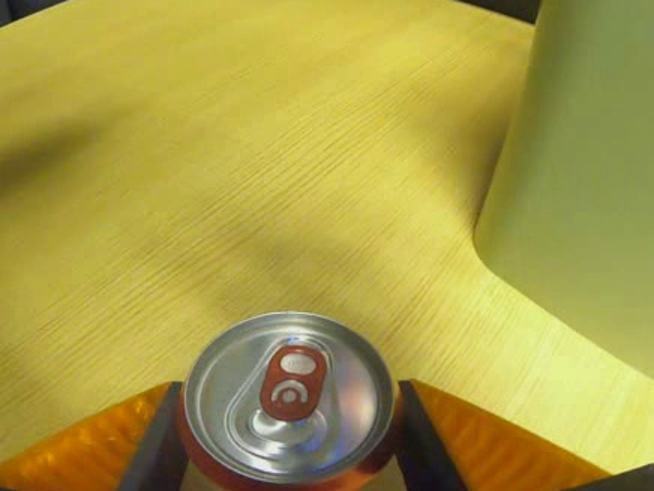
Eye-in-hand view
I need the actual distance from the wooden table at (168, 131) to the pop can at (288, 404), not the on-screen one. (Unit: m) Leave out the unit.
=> 0.289
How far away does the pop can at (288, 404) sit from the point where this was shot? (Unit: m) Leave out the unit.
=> 0.121
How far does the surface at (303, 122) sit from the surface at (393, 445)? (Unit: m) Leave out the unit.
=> 0.293
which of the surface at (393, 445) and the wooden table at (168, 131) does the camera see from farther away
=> wooden table at (168, 131)
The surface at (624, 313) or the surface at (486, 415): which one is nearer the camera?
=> surface at (486, 415)
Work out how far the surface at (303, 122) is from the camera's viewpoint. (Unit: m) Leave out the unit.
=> 0.359
